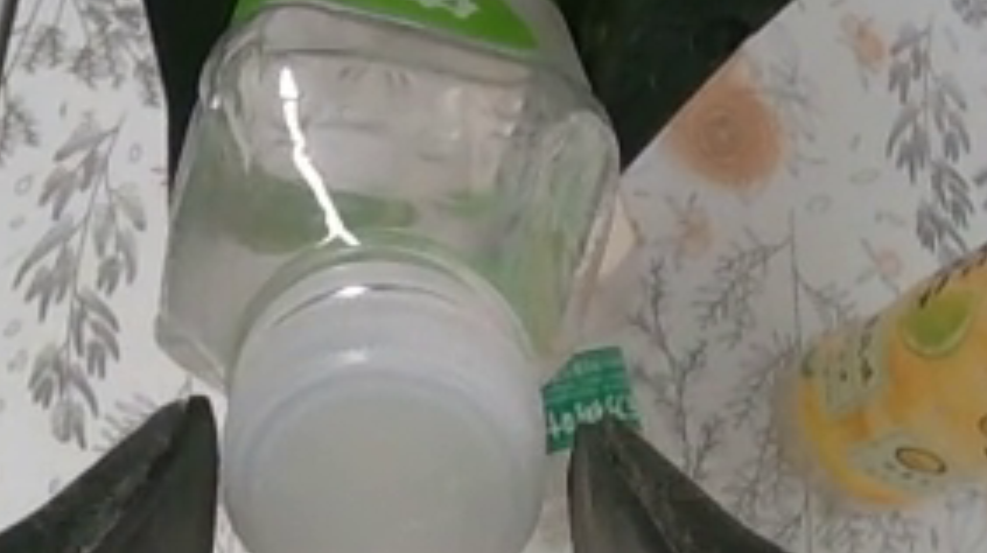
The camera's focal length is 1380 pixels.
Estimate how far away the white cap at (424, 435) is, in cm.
14.3
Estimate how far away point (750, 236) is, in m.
0.495
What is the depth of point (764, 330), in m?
0.484
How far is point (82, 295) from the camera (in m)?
0.434
